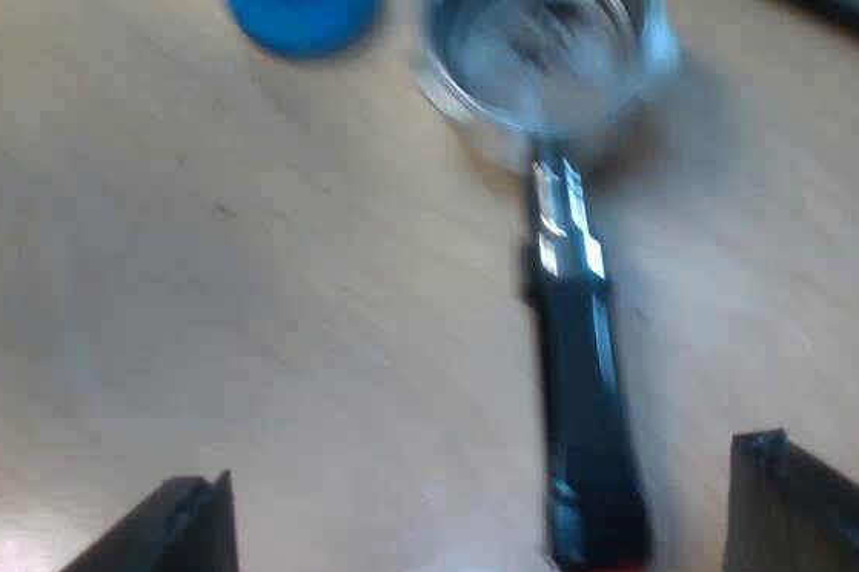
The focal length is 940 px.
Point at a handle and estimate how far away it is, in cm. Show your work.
Location: (596, 511)
Endpoints: (551, 146), (603, 567)
Size in pixels = √((603 - 551)² + (567 - 146)²) = 424 px
Physical size ≈ 10.5 cm
Distance from the camera = focal length × physical size / size in pixels = 940 × 10.5 / 424 = 23.3 cm
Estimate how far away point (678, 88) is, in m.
0.293
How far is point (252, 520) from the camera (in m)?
0.261
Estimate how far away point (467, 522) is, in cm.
25.8
